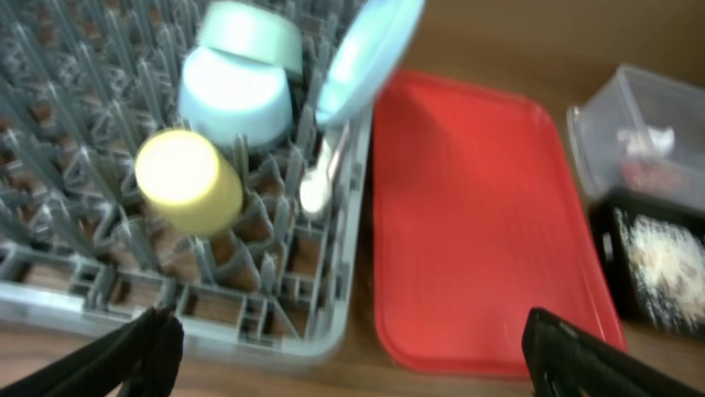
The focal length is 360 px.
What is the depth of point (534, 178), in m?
0.508
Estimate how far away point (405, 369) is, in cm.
34.3
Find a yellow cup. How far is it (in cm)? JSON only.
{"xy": [190, 183], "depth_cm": 25.1}
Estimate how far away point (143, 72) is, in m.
0.327
